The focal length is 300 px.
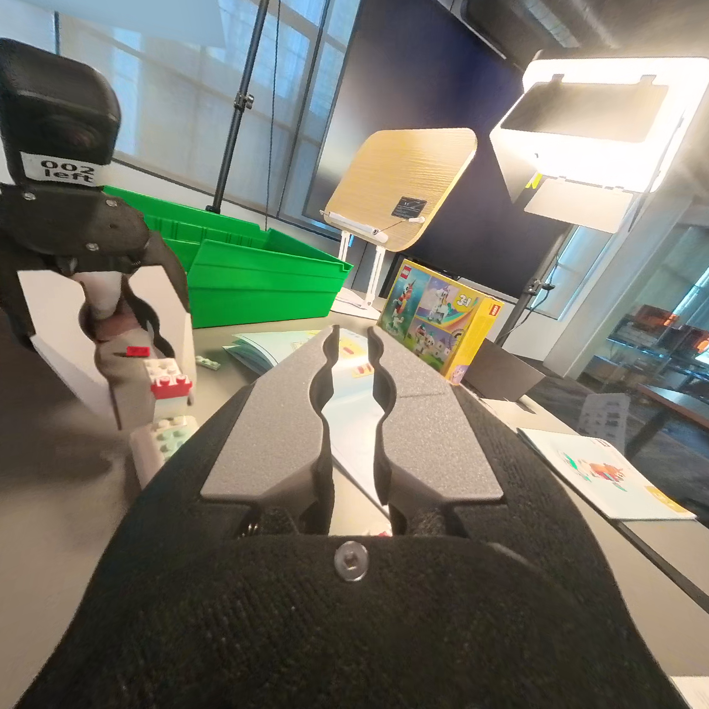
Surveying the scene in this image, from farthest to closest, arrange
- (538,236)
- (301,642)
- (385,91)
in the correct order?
(538,236), (385,91), (301,642)

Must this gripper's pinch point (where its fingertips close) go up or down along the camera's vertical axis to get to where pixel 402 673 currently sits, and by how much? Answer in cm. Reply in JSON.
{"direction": "down", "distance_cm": 5.5}

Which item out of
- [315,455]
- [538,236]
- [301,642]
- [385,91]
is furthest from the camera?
[538,236]

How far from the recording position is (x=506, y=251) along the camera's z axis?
183.0 cm

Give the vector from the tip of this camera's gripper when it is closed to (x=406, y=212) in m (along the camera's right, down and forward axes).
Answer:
(0.097, -0.248, 0.397)

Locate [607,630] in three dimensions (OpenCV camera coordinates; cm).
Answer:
(3.9, 4.2, 4.5)

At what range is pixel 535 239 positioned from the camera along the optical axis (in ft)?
6.075

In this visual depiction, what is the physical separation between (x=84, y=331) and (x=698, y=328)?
22.561 feet

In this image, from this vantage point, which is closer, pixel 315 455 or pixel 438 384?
pixel 315 455

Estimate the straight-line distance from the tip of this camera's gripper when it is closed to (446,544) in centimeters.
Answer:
11.3

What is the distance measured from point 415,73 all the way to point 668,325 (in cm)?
550.7

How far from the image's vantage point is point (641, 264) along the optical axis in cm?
397.9

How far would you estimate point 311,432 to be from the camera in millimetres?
79

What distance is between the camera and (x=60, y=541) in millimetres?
129

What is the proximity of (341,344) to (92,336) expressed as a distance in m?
0.228

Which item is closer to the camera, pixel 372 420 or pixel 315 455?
pixel 315 455

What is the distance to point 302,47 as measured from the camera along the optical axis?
7.409 feet

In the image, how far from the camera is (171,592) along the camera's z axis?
0.047 meters

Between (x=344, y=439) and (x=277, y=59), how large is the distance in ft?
10.242

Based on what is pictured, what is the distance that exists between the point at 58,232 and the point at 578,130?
545mm

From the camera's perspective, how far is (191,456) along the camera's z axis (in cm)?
7.3

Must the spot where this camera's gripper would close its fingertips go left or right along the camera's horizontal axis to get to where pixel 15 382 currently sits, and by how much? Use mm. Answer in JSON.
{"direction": "left", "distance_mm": 218}

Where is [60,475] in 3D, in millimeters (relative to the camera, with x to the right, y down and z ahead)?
(-151, 62, 152)

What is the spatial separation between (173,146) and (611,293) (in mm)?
5450

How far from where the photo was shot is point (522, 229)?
179.3cm

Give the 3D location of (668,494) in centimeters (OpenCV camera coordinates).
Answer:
(229.1, 102.0, 217.0)

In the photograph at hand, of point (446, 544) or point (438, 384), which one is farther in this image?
point (438, 384)
